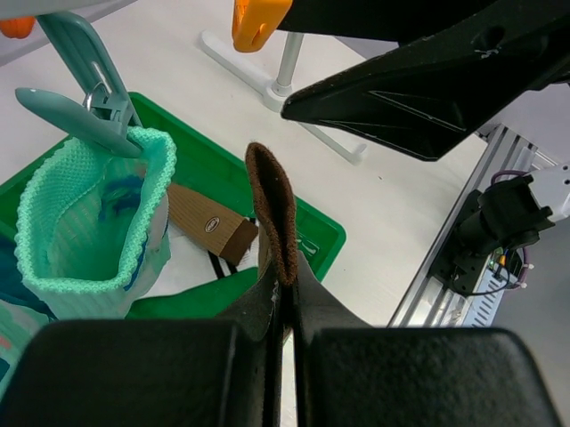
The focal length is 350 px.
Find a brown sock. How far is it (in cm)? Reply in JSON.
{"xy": [272, 213], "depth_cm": 12.7}
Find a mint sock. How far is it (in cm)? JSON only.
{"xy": [89, 222], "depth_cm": 13.9}
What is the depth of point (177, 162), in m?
0.53
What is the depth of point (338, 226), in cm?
46.6
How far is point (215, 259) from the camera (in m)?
0.47
